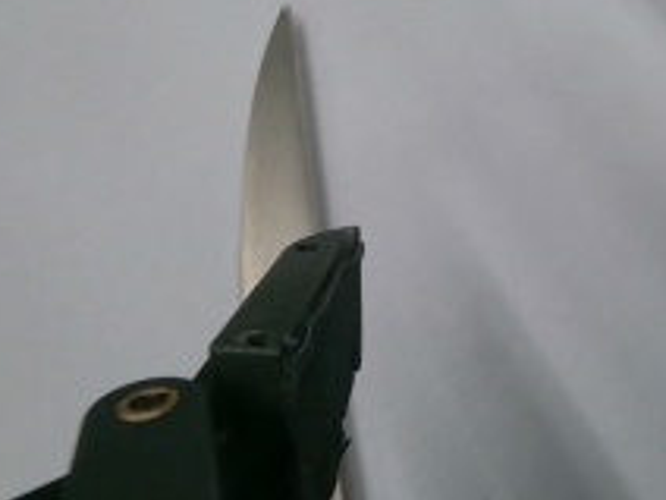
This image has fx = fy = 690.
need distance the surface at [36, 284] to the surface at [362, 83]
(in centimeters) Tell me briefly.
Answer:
Roughly 9.6 cm in a straight line.
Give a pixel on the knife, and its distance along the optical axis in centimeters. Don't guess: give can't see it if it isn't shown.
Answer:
[278, 165], 18.2 cm
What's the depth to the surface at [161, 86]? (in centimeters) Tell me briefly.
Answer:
Looks like 20.0 cm.
